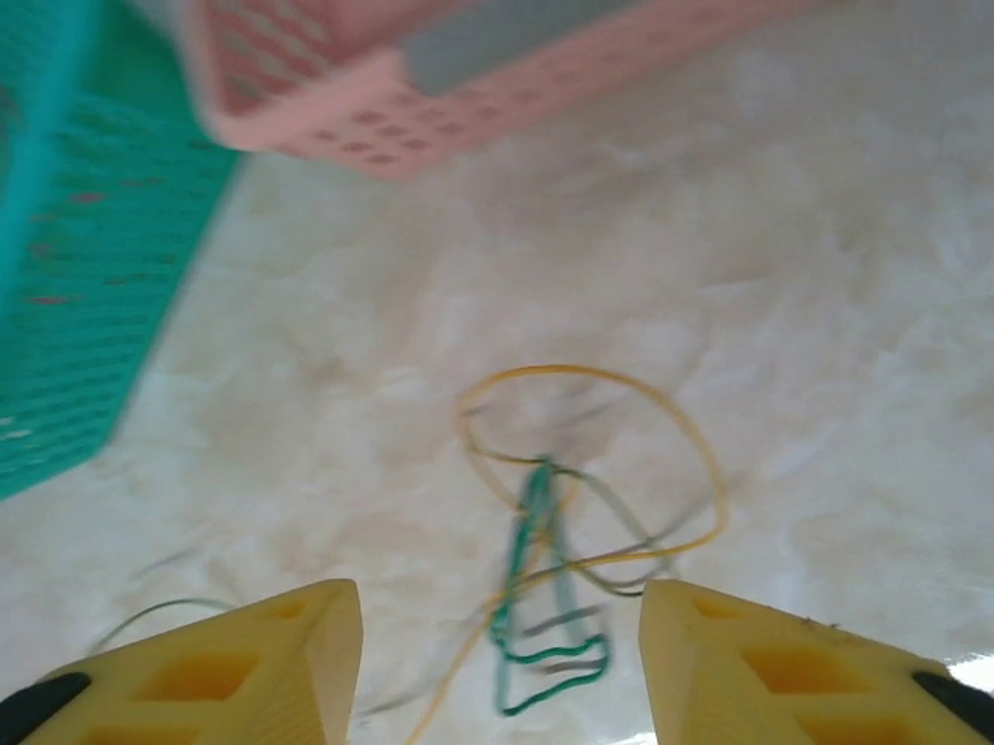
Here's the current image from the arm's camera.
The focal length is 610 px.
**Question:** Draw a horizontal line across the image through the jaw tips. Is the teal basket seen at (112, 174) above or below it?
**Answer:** Above

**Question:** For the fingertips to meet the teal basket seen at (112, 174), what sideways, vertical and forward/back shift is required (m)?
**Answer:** Left by 0.135m, then up by 0.045m, then forward by 0.154m

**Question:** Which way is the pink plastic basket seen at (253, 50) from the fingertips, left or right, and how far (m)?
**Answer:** Left by 0.079m

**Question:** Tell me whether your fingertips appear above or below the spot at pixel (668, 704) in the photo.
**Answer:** Above

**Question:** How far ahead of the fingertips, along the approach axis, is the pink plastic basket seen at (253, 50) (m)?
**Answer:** 0.155m

